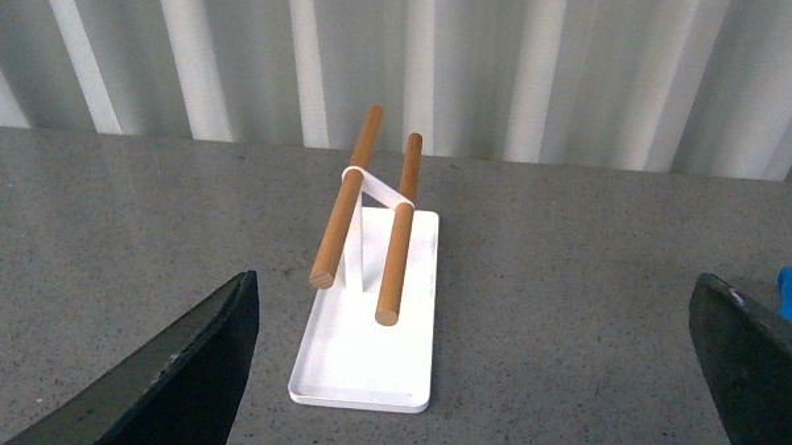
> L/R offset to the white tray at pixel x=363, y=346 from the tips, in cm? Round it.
left: 6
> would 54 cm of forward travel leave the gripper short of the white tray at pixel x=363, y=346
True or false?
false
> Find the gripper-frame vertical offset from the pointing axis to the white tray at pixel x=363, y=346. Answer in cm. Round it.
down: 26
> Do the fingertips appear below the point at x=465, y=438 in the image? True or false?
false
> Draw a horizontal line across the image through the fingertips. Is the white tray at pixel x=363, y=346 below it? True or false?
true
